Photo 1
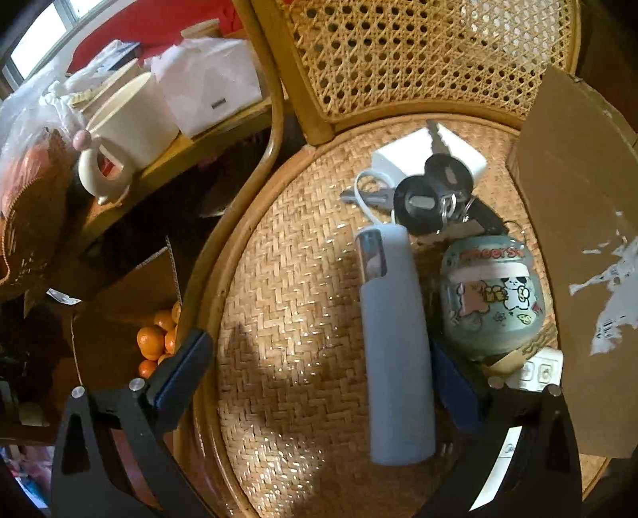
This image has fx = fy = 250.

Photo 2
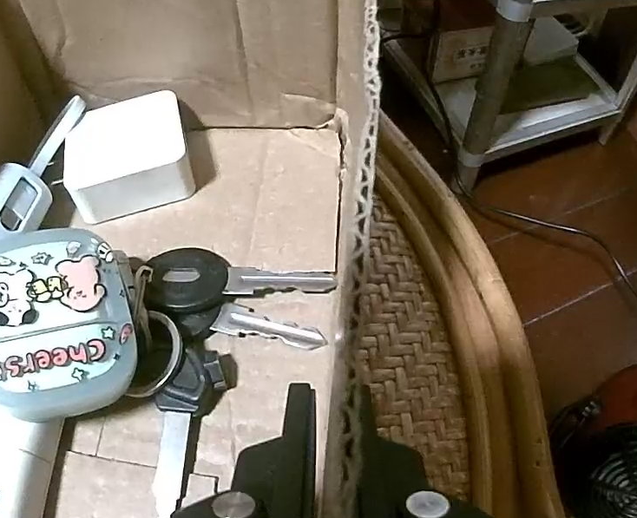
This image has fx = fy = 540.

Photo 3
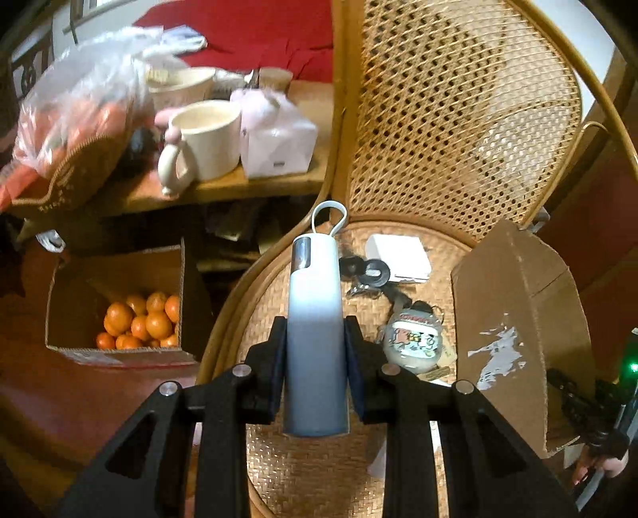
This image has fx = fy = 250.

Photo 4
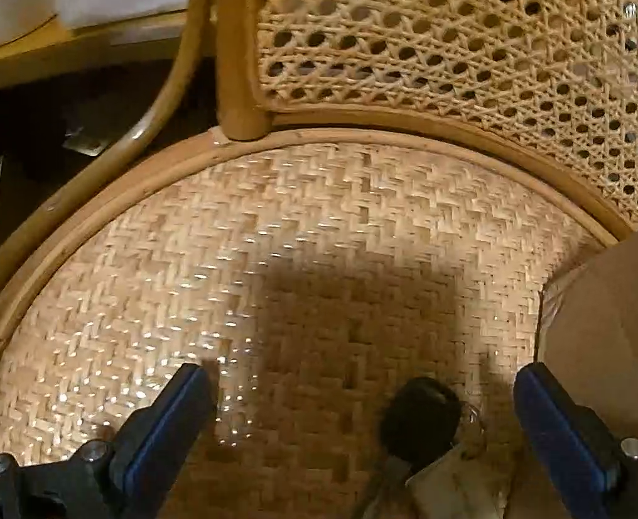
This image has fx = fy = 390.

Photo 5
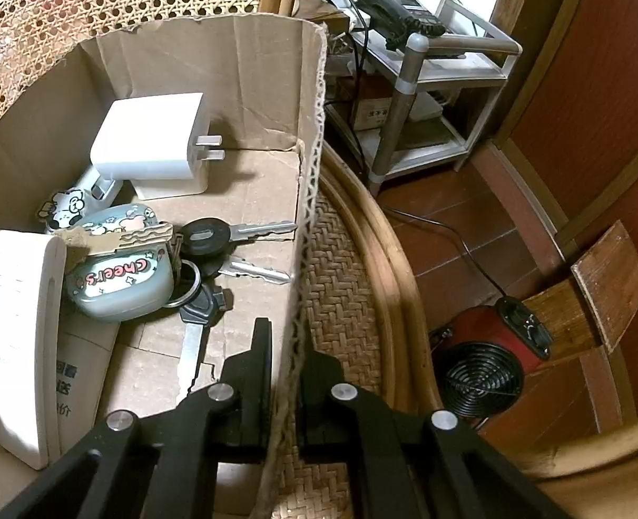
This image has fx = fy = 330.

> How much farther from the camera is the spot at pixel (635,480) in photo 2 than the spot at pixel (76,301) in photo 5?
11.2 inches.
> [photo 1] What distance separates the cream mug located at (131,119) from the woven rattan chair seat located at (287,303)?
9.1 inches.
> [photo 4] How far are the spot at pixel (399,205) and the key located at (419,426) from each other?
3.8 inches.
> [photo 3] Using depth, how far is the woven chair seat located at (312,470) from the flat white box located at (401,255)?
9.0 inches.
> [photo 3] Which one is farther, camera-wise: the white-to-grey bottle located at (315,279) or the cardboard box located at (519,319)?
The cardboard box.
